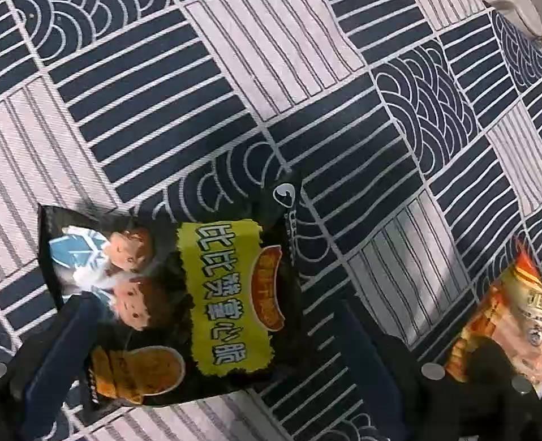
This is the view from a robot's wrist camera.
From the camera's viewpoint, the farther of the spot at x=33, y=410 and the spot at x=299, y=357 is the spot at x=299, y=357.
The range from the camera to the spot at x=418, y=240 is 18.6 centimetres.
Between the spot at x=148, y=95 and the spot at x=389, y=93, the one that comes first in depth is the spot at x=148, y=95.
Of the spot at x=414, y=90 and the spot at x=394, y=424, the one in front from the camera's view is the spot at x=394, y=424.
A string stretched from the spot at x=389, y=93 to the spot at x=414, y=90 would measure 2.1 centimetres.
